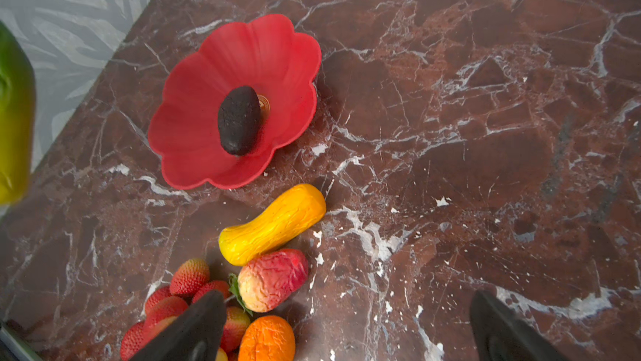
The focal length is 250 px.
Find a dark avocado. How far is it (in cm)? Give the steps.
Pixel: (239, 119)
Edges: (226, 150), (253, 90)
Apparent span = √((253 - 226)² + (150 - 90)²) = 66 px
Physical span ≈ 8.4 cm
Depth = focal length × physical span / apparent span = 250 × 8.4 / 66 = 31.8 cm
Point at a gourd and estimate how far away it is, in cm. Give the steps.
Pixel: (272, 222)
Edges: (223, 255), (322, 194)
Apparent span = √((322 - 223)² + (255 - 194)²) = 116 px
Physical span ≈ 11.8 cm
Depth = focal length × physical span / apparent span = 250 × 11.8 / 116 = 25.4 cm
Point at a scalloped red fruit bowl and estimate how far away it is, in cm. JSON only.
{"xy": [268, 50], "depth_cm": 37.8}
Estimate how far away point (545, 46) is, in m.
0.293
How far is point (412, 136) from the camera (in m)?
0.296
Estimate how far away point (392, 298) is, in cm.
24.2
